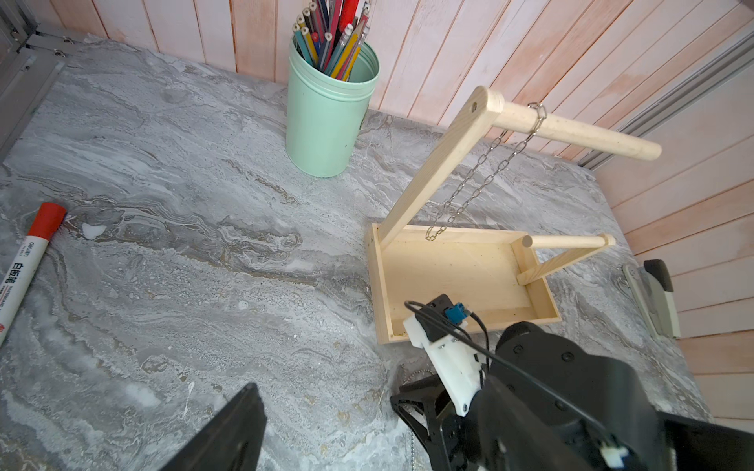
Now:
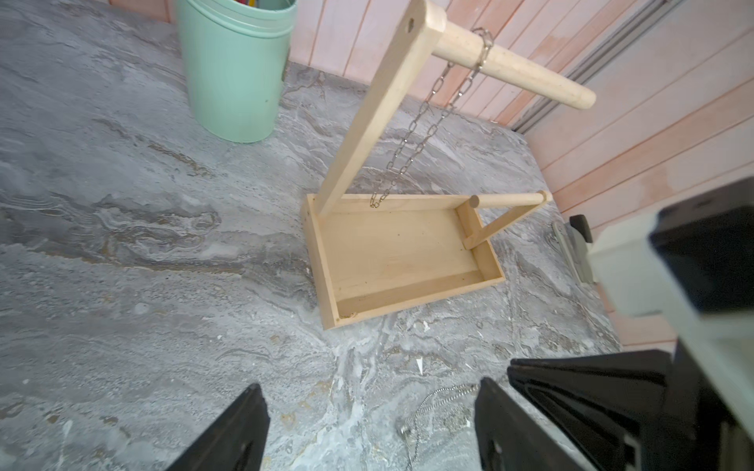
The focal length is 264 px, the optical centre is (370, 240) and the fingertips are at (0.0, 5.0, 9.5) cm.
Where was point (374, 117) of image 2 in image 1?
[439, 169]
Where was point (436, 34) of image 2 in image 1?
[495, 114]
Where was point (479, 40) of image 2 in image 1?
[534, 113]
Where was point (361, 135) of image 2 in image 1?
[426, 182]
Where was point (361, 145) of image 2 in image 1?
[425, 189]
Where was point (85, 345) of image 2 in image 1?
[205, 327]
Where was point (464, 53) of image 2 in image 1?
[519, 124]
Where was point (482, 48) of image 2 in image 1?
[536, 119]
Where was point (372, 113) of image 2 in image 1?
[437, 166]
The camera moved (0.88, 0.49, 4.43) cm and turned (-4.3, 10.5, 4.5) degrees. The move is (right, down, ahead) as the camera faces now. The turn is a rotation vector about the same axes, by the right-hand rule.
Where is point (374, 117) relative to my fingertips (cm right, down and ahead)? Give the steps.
In image 1: (439, 169)
Lens distortion: small
Corrected for the turn = (439, 169) rotated by (4.3, -10.5, -4.5) degrees = (384, 146)
Parallax in y = 146 - 117 = 29 px
Pixels from centre = 146 - 240 = -94 px
Depth = (focal length · move down - pixels from centre · move ahead) / parallax = (264 · 0.49 - (-94) · 4.43) / 29 = (129.36 - (-416.42)) / 29 = 545.78 / 29 = 18.8 cm
Right of the camera ≈ 0.3 cm
Down from the camera ≈ -8.2 cm
From the fingertips = (right, down, depth) - fingertips = (0.3, -8.2, 18.8) - (0.0, 5.0, 9.5) = (0.3, -13.2, 9.3) cm
Between the fingers? no
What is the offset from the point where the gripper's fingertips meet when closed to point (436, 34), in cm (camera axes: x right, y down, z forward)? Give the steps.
In image 1: (495, 114)
Lens distortion: small
Corrected for the turn = (495, 114) rotated by (4.3, -10.5, -4.5) degrees = (433, 90)
Parallax in y = 90 - 34 = 56 px
Pixels from centre = 90 - 240 = -150 px
Depth = (focal length · move down - pixels from centre · move ahead) / parallax = (264 · 0.49 - (-150) · 4.43) / 56 = (129.36 - (-664.5)) / 56 = 793.86 / 56 = 14.2 cm
Right of the camera ≈ 3.6 cm
Down from the camera ≈ -10.4 cm
From the fingertips = (right, down, depth) - fingertips = (3.6, -10.4, 14.2) - (0.0, 5.0, 9.5) = (3.6, -15.4, 4.7) cm
Between the fingers? no
